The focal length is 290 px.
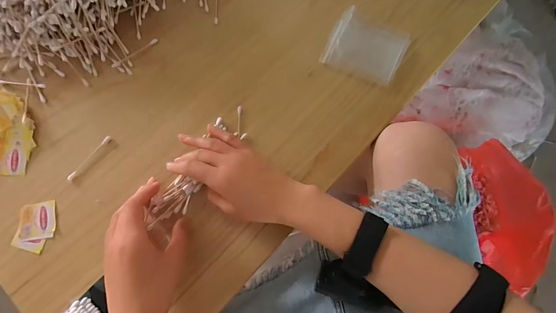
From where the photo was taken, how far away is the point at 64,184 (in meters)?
0.36

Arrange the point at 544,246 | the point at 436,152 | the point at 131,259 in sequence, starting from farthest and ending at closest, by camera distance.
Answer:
the point at 544,246 → the point at 436,152 → the point at 131,259

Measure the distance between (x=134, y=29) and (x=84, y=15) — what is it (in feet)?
0.20

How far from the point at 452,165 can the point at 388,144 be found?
0.07 m

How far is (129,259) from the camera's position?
269 mm

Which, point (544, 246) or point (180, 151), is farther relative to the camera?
point (544, 246)

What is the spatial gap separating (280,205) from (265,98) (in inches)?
6.31

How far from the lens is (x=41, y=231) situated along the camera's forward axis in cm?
35.2

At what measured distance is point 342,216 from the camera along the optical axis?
0.939ft

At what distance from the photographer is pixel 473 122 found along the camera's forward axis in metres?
0.80

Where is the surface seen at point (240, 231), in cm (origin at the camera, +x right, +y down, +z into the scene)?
(-4.7, 9.2, 35.1)

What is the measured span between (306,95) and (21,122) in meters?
0.38

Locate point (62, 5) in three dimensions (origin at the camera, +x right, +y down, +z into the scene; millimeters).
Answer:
(-278, -195, 363)

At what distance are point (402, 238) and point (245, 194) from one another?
0.17 metres

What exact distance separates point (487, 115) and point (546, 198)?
0.906ft

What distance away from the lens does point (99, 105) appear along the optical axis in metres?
0.39

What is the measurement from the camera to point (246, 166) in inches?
12.37

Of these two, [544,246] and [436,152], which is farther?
[544,246]

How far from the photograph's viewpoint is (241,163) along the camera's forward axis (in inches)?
12.44

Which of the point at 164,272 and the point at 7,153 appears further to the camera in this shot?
the point at 7,153

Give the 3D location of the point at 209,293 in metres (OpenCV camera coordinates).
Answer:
(-0.080, 0.160, 0.336)

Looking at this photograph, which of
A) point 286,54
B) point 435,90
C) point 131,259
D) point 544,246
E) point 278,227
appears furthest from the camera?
point 435,90

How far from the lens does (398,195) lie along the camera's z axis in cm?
32.6
